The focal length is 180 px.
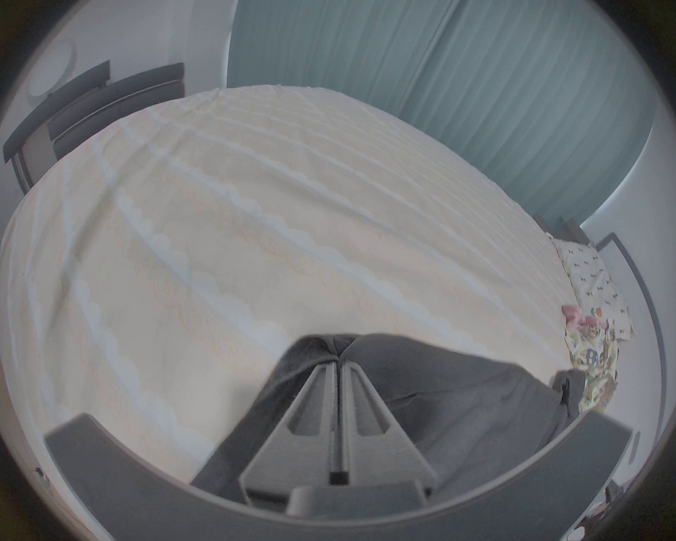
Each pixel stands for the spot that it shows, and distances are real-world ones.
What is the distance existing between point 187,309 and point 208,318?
1.6cm

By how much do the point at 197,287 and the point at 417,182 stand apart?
33.6cm

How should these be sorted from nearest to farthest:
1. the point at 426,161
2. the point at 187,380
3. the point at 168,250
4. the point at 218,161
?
the point at 187,380 < the point at 168,250 < the point at 218,161 < the point at 426,161

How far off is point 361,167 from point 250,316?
247 mm

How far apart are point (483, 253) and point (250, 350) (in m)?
0.32

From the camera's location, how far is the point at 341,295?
0.421 ft

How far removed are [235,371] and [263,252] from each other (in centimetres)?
8.1

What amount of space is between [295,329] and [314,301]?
0.02 m

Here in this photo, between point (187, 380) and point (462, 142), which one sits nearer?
point (187, 380)

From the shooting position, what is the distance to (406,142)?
45.0 centimetres

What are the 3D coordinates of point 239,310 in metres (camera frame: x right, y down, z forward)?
(-0.060, 0.024, 0.103)

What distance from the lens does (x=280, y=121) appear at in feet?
0.92

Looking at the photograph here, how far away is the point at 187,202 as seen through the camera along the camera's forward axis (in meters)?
0.13

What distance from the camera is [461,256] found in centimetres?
20.5

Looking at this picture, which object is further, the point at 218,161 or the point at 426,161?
the point at 426,161

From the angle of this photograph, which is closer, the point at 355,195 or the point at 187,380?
the point at 187,380

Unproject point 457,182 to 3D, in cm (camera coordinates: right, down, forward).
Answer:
(31.6, -23.1, 39.8)

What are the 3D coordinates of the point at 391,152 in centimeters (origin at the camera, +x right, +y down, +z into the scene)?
(11.4, -24.9, 33.9)

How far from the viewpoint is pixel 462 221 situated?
26.5 centimetres

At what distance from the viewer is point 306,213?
16.2 cm

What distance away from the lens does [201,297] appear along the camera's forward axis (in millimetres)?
99

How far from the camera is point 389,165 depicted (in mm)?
289

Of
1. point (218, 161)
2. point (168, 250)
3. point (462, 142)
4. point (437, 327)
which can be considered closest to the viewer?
point (168, 250)
